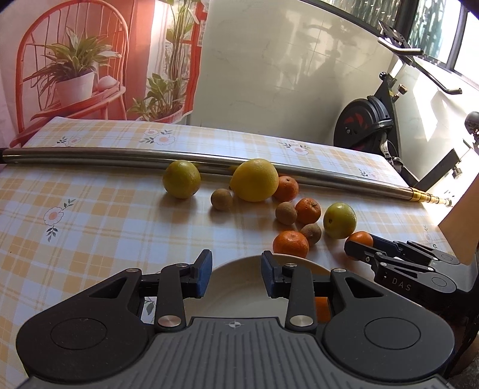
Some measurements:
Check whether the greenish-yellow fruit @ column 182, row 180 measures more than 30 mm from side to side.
yes
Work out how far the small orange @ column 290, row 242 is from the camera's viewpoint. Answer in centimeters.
The depth is 22.8 cm.
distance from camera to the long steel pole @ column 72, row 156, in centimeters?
It's about 27.4 cm away.
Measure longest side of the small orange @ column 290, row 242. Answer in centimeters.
Probably 3.9 cm.
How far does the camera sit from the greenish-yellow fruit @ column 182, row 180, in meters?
Its depth is about 0.259 m.
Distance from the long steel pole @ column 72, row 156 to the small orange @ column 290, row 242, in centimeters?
Best guess: 33.3 cm.
